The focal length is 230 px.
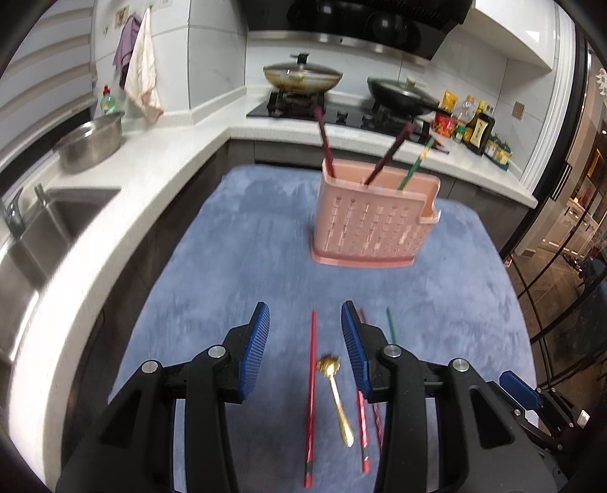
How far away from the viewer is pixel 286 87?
2.370ft

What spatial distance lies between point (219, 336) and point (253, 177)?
372mm

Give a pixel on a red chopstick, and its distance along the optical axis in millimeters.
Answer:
[312, 394], 231 millimeters

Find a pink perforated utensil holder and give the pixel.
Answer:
(374, 224)

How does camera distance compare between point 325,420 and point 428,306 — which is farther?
point 428,306

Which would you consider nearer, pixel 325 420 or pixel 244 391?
pixel 244 391

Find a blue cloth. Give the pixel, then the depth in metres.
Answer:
(235, 243), 0.380 metres

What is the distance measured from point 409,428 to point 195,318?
0.985 feet

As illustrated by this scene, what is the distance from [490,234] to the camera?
839mm

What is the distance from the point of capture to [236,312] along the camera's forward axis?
0.297 m

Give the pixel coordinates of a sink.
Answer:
[42,231]

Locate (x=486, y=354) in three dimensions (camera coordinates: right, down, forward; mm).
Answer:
(299, 177, 264)

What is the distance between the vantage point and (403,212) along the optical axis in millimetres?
293

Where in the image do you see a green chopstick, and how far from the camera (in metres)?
(391, 326), 0.300 metres

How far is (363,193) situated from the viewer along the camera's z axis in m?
0.273

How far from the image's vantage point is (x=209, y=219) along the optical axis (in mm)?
411

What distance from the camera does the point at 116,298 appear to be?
28.2cm

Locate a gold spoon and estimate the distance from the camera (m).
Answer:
(336, 394), 0.234 m

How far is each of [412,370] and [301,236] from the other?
0.347m

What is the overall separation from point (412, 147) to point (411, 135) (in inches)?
5.76

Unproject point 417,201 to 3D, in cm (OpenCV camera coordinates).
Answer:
(14.9, -5.9, 27.7)

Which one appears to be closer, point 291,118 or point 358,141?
point 358,141

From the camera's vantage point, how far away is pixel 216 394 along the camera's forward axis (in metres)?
0.058
